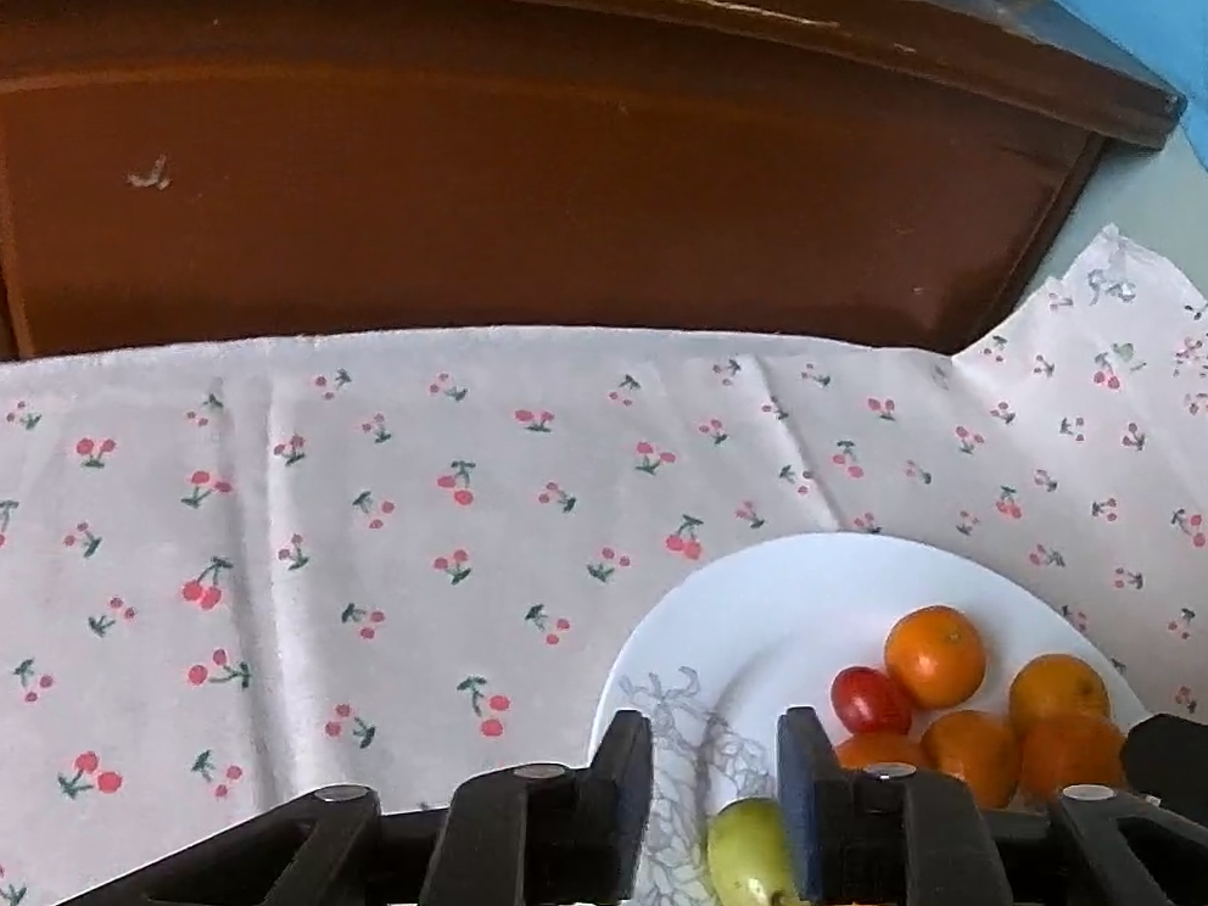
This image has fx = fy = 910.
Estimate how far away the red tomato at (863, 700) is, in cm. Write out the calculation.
Actual size ~ 2.3 cm
Edges: (831, 700), (907, 700)
Size in pixels = 907 - 831 = 76 px
Depth = focal length * actual size / size in pixels = 910 * 2.3 / 76 = 27.5 cm
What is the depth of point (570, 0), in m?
0.23
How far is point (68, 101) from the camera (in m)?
0.20
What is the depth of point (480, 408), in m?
0.31
